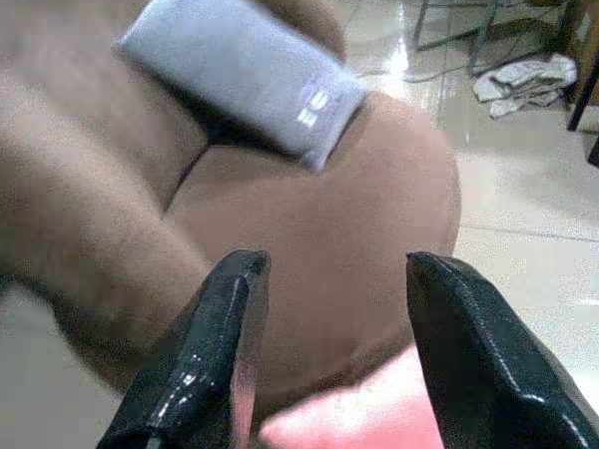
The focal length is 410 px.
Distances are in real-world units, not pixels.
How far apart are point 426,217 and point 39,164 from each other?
50.2 centimetres

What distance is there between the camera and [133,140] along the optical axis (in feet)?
2.16

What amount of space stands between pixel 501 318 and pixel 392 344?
48.2cm

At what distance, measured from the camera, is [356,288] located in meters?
0.53

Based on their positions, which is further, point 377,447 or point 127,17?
point 127,17

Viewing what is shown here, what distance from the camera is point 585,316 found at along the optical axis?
32.98 inches

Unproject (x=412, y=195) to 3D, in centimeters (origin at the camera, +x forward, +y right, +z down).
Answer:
(62.6, 17.6, -4.6)

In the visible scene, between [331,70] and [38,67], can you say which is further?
[331,70]

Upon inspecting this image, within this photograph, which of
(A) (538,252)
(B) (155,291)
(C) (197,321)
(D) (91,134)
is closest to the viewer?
(C) (197,321)

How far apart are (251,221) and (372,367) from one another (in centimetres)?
28.0

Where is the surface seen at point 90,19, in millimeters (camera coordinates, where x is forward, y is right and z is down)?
(649, -334, -327)

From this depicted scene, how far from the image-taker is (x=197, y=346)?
0.06 meters

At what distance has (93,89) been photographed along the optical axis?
2.010 feet

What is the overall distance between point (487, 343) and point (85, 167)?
0.52 meters

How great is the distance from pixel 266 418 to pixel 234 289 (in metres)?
0.49

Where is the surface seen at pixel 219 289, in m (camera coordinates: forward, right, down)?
(0.071, -0.014, 0.011)

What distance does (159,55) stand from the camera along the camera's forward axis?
670 mm

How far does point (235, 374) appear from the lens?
6.2cm

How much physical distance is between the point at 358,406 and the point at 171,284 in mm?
265

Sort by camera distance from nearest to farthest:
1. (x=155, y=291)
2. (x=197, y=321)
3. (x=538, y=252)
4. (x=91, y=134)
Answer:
(x=197, y=321)
(x=155, y=291)
(x=91, y=134)
(x=538, y=252)

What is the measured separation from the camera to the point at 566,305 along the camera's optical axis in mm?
858

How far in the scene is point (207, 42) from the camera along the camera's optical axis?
2.210 feet

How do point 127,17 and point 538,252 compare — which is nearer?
point 127,17
